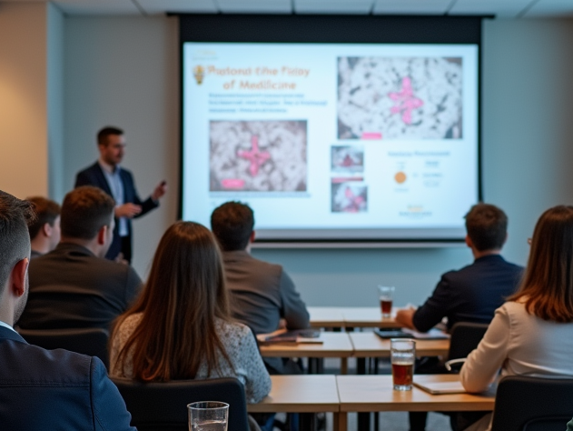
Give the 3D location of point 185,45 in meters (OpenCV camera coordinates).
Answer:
(-0.88, -1.50, 7.58)

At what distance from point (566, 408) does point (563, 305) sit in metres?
0.38

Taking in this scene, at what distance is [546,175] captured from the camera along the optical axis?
7686 mm

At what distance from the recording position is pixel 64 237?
3582mm

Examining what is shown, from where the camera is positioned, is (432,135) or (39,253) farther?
(432,135)

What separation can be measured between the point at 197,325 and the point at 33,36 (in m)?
5.52

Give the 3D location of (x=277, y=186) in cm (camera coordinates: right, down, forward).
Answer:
(-8, -25, 751)

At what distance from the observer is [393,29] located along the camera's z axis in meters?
7.54

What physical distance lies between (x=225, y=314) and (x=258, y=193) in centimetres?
502

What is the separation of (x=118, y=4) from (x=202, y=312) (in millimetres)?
5442

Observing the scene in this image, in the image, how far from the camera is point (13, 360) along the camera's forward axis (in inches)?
54.7

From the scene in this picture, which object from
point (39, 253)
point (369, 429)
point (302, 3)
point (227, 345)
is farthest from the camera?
point (302, 3)

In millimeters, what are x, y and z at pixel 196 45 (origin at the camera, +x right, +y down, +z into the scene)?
(-785, -1490, 7584)

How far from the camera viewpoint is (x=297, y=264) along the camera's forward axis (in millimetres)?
7743

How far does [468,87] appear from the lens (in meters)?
7.48

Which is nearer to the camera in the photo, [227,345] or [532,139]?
[227,345]

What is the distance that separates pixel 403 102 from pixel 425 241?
125 centimetres

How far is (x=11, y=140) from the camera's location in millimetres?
7277

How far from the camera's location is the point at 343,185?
748cm

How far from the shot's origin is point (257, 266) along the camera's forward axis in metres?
3.78

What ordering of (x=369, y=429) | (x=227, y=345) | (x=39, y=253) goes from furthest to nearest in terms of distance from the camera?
(x=39, y=253) → (x=369, y=429) → (x=227, y=345)

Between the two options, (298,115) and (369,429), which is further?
(298,115)

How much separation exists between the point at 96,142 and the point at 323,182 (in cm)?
207
